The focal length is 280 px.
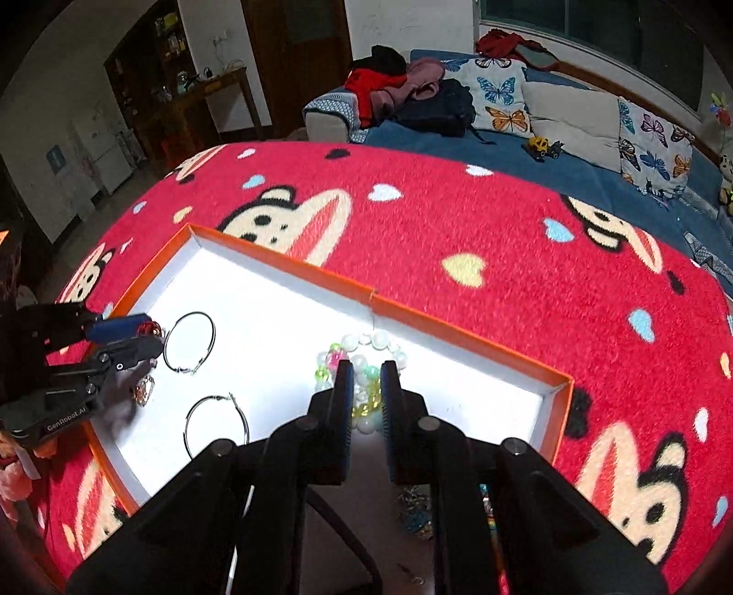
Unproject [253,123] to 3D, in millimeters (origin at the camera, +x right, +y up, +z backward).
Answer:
(-1060, 1624, -2083)

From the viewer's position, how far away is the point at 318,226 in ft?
0.758

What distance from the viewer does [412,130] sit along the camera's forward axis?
107.3cm

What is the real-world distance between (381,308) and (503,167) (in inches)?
39.75

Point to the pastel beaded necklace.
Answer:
(366,341)

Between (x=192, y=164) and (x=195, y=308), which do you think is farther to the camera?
(x=192, y=164)

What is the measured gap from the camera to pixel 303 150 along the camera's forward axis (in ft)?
1.098

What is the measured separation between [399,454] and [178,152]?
9.463 ft

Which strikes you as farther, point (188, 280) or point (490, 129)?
point (490, 129)

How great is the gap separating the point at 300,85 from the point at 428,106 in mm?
1369

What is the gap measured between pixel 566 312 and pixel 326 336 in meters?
0.163

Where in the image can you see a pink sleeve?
[14, 480]

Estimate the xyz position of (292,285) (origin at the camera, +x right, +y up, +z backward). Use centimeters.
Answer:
(-5.0, 0.9, -18.3)

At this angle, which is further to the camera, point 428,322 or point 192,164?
point 192,164

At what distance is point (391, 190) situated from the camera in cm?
25.1

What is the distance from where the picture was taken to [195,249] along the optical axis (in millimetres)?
221

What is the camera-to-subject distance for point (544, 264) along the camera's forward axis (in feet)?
0.601

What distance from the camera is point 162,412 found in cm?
14.2

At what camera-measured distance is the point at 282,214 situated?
9.76 inches
